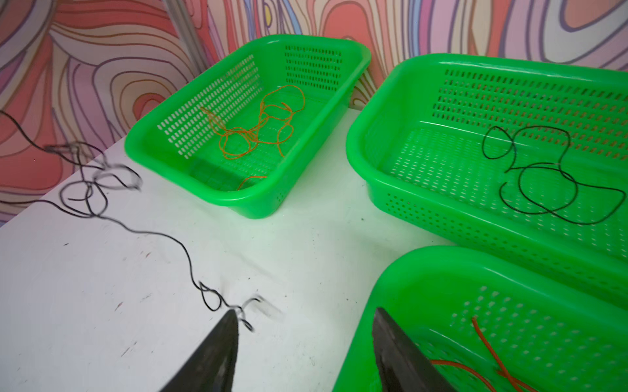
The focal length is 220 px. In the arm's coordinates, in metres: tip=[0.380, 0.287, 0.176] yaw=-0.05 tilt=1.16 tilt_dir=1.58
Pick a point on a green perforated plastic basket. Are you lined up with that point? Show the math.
Green perforated plastic basket: pixel (557, 334)
Going straight down, the gripper lands at: (321, 358)
Error right in the picture ≈ 0.166 m
Error up in the picture ≈ 0.003 m
Picture right, in the arm's axes = (cos(yaw), sin(yaw)) = (cos(-0.05), sin(-0.05)) = (0.999, -0.050)
Picture up, in the arm's axes = (-sin(yaw), cos(yaw)) = (0.050, 0.999)
Move = error right × picture right + error up × picture up = 0.166 × (0.999, -0.050) + 0.003 × (0.050, 0.999) = (0.166, -0.005) m
Goal = tip + move = (0.380, 0.287) + (0.166, -0.005) = (0.546, 0.282) m
Distance to move = √(0.166² + (-0.005)²) = 0.166 m
Lined up (within 0.02 m)? 0.166 ≥ 0.02, so no
